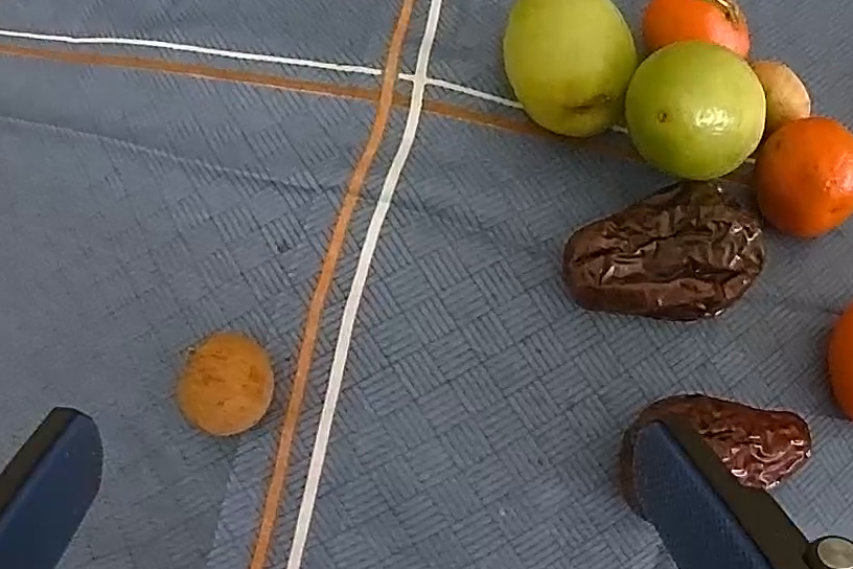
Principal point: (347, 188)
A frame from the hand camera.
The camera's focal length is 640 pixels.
Question: Taking the camera as the origin, where is the wrinkled date? Express it as x, y, z in cm along x right, y down, z forward.
Answer: 8.7, 5.0, 12.3

